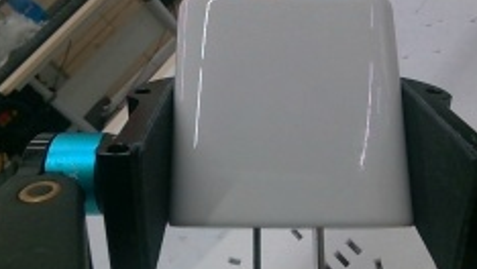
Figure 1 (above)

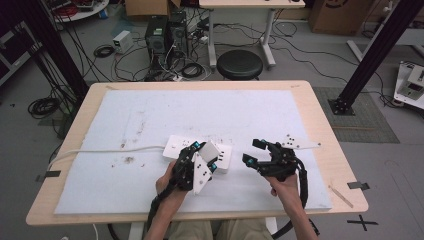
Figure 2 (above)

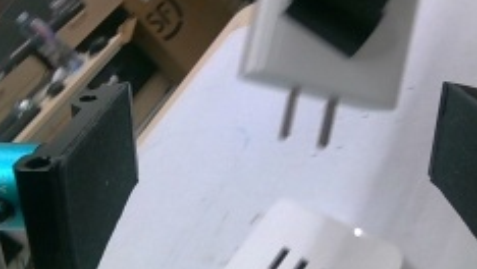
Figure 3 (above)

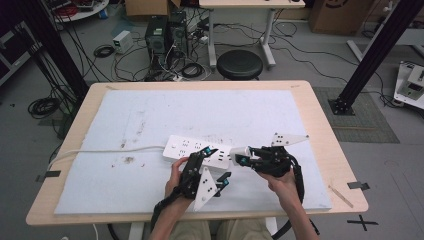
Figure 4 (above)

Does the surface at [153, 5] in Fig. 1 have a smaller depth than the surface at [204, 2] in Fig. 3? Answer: Yes
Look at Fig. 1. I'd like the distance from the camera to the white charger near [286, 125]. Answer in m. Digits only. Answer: 0.077
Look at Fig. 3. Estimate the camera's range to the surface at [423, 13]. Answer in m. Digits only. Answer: 0.330
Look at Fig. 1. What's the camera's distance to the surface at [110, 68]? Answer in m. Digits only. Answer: 1.907
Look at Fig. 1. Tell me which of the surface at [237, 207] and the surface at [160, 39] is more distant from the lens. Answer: surface at [160, 39]
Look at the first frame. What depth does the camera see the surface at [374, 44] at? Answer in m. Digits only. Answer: 0.081
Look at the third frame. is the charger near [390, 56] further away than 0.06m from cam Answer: Yes
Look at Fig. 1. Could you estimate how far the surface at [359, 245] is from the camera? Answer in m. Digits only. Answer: 0.168
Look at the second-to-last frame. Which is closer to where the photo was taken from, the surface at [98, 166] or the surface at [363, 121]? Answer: surface at [98, 166]
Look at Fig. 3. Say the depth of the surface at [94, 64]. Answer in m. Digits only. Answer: 1.491
